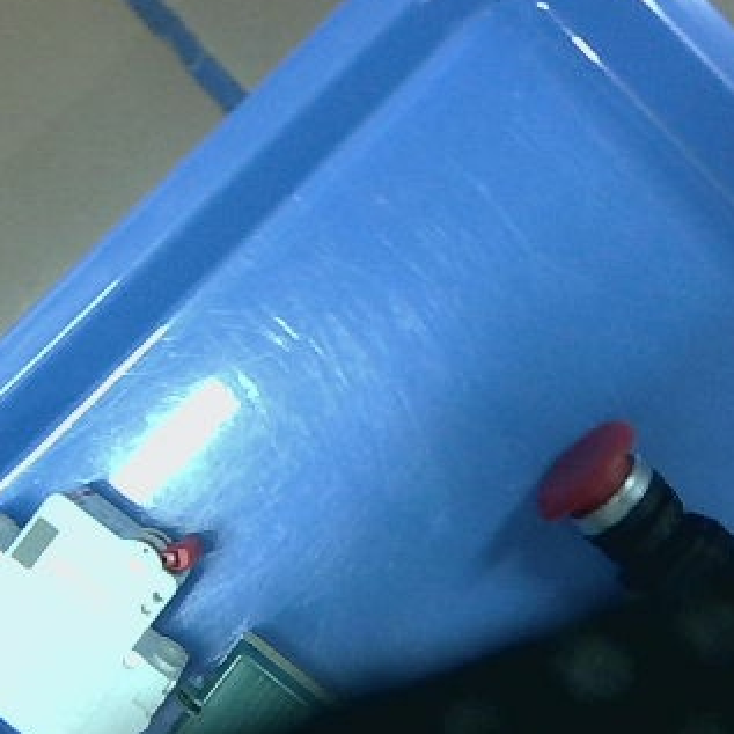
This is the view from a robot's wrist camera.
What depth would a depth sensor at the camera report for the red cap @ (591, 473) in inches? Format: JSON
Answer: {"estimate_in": 11.8}
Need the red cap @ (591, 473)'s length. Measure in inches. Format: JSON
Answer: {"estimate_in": 1.4}
